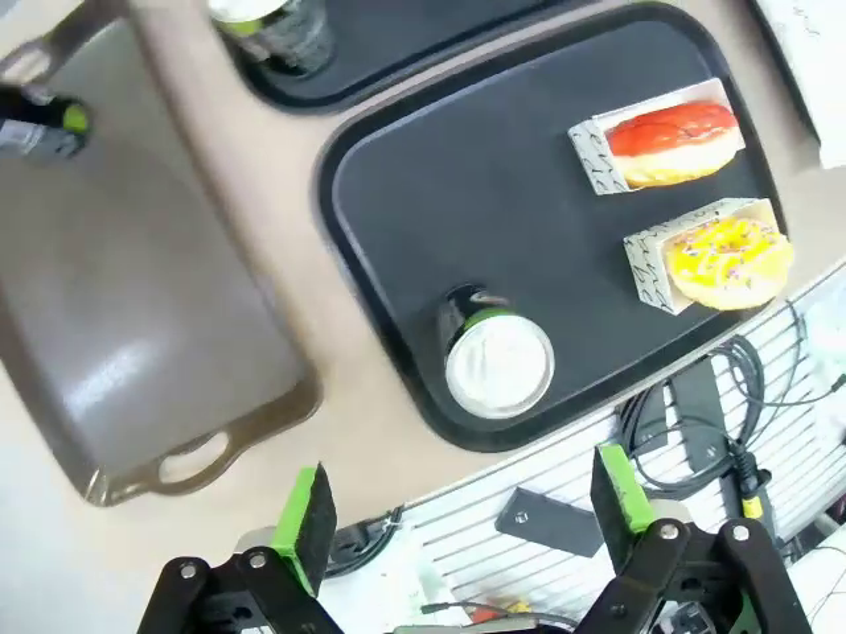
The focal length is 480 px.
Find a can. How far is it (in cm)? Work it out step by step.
Position in the image: (497, 353)
Edge pixels: (444, 356), (550, 342)
Size in pixels = √((550 − 444)² + (356 − 342)²) = 107 px
Actual size ≈ 5.3 cm
Depth = focal length × actual size ÷ size in pixels = 480 × 5.3 ÷ 107 = 23.8 cm
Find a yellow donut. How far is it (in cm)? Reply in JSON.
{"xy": [730, 264], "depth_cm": 25.8}
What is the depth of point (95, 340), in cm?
33.3
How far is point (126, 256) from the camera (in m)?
0.32
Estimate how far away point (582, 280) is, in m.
0.34
